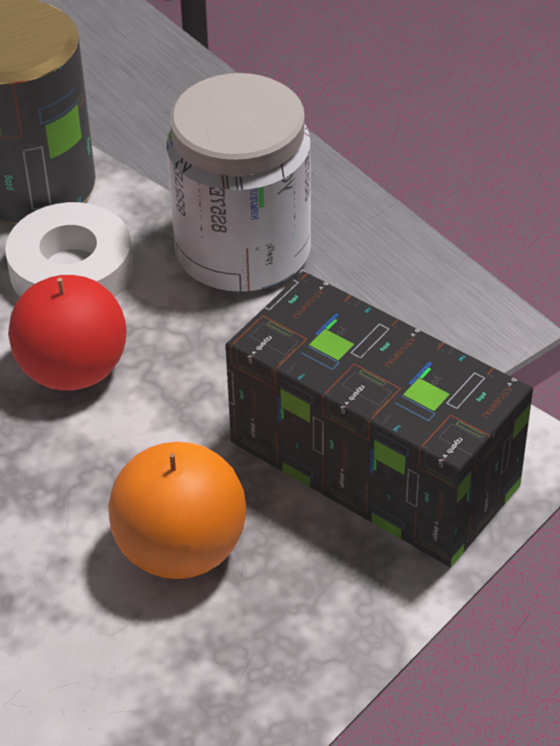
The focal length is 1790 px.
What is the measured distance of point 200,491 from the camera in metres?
0.819

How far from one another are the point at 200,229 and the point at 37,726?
28.8 centimetres

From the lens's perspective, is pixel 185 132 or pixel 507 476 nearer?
pixel 507 476

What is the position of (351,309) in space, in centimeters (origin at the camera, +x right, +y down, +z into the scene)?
(3.5, -3.1, 87.2)

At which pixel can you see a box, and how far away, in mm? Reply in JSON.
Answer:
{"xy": [378, 416], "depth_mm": 825}

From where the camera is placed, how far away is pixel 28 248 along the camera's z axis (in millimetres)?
987

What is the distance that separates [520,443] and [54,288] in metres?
0.249

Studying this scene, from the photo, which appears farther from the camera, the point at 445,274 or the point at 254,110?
the point at 445,274

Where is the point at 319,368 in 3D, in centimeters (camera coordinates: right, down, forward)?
(1.8, -0.2, 84.6)

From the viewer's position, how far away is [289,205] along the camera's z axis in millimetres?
948

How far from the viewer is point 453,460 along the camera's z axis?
0.806m

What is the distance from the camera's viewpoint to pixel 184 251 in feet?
3.215

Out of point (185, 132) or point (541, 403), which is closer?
point (185, 132)

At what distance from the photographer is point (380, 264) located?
39.53 inches

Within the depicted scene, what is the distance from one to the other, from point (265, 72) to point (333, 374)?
1492mm

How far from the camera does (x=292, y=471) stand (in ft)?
2.929

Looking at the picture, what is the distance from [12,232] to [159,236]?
8.4cm

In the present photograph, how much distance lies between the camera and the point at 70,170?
1.007 metres
